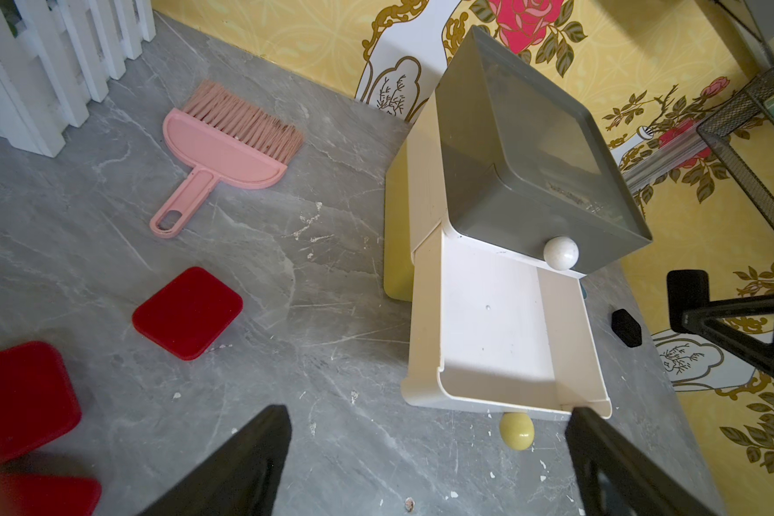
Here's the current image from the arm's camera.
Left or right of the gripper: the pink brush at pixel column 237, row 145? left
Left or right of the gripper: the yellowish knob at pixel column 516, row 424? right
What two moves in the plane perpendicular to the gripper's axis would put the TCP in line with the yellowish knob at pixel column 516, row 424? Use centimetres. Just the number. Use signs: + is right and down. (7.7, 14.0)
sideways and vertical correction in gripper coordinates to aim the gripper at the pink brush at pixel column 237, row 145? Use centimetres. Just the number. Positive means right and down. (-21.4, -4.1)
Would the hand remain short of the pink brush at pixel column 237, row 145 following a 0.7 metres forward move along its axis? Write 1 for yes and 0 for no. 0
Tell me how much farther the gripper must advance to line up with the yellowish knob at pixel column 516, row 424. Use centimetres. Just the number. 9.7
